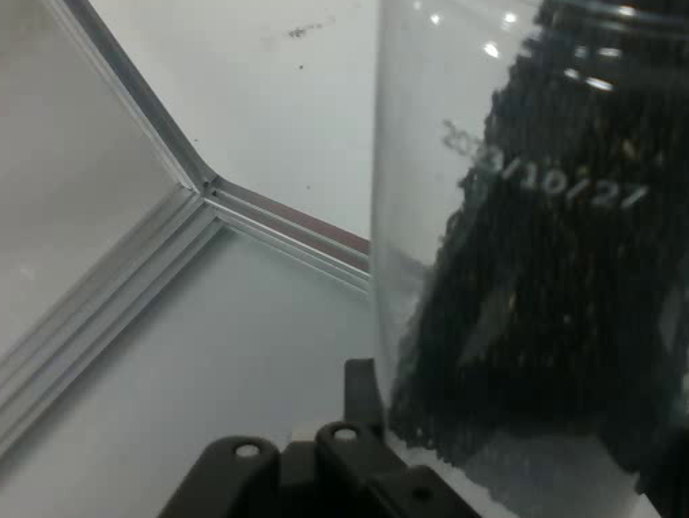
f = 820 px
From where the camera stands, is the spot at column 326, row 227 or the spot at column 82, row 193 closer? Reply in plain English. The spot at column 326, row 227 sits closer.
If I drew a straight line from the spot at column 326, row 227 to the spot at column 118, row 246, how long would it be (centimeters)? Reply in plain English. My estimate is 30 centimeters.
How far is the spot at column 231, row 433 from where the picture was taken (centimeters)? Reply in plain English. About 84 centimeters from the camera.
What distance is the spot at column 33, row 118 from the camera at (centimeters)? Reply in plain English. I'd estimate 149 centimeters.
